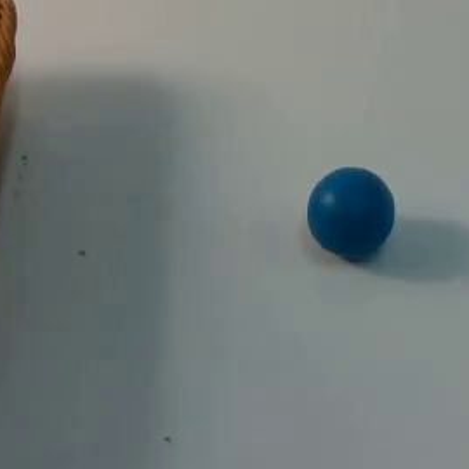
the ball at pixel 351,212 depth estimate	0.49 metres
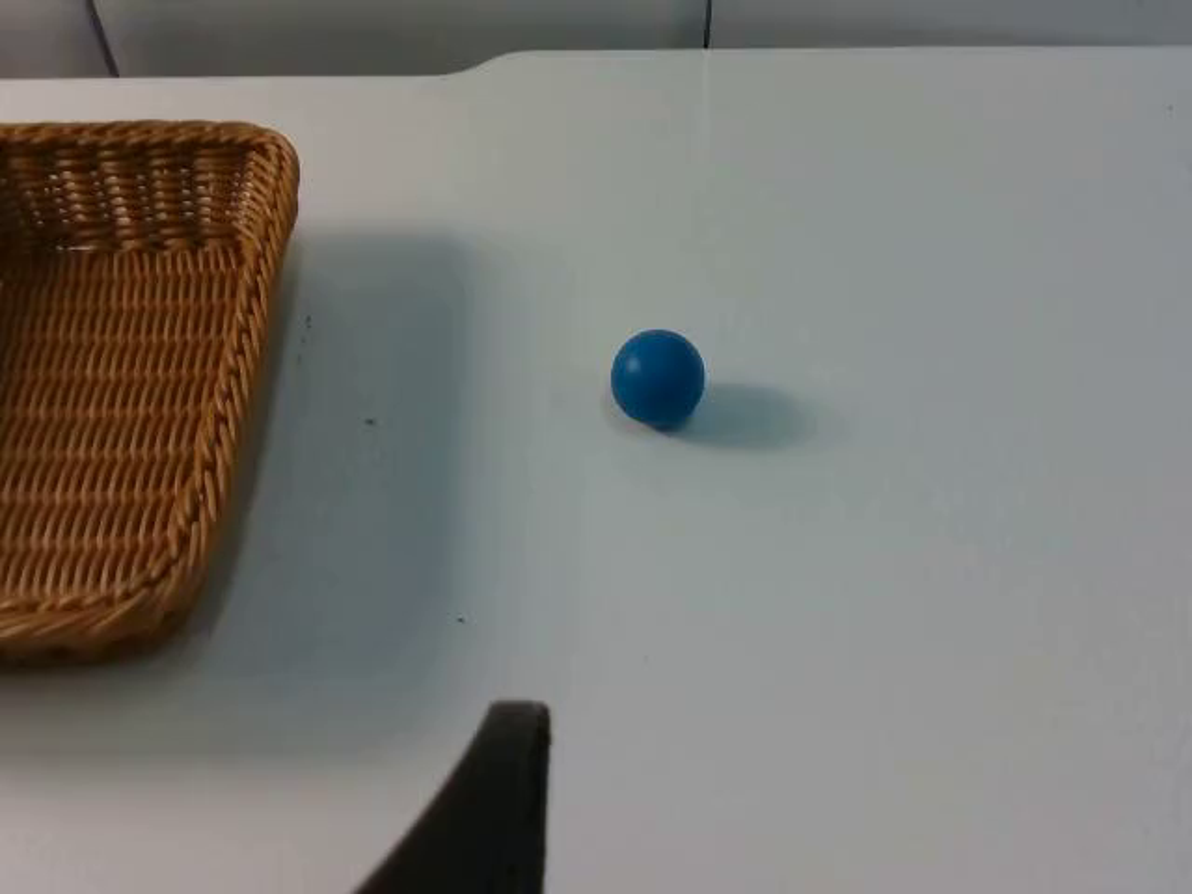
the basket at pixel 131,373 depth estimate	0.53 metres
